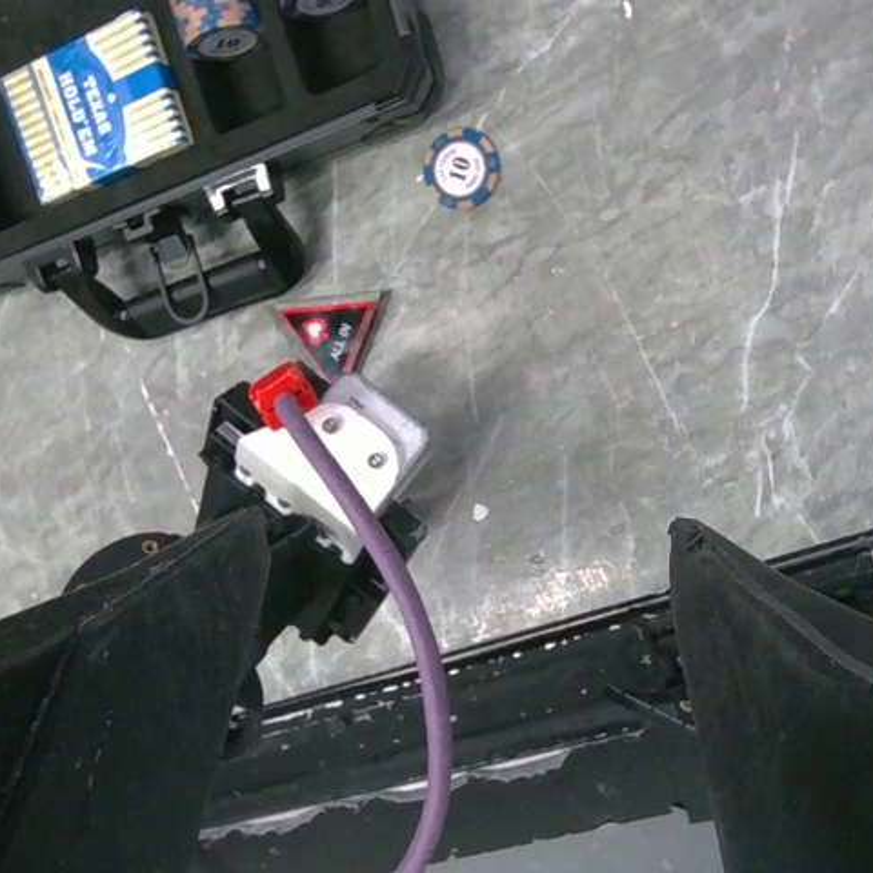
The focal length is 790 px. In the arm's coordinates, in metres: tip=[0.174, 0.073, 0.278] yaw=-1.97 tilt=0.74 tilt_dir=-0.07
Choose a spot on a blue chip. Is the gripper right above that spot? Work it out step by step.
Blue chip: at (462, 164)
Spot straight below the gripper: (628, 379)
Offset right in the image: about -0.088 m
Offset up in the image: about 0.108 m
Image right, in the arm's axes = (cos(yaw), sin(yaw)) = (cos(-1.97), sin(-1.97)) = (-0.389, -0.921)
Image up, in the arm's axes = (-sin(yaw), cos(yaw)) = (0.921, -0.389)
Move = offset right * image right + offset up * image up = -0.088 * (-0.389, -0.921) + 0.108 * (0.921, -0.389) = (0.134, 0.039) m
New position = tip + move = (0.174, 0.073) + (0.134, 0.039) = (0.308, 0.112) m
Length of the move = sqrt(0.134^2 + 0.039^2) = 0.140 m
Lined up (within 0.02 m)? 0.140 >= 0.02, so no
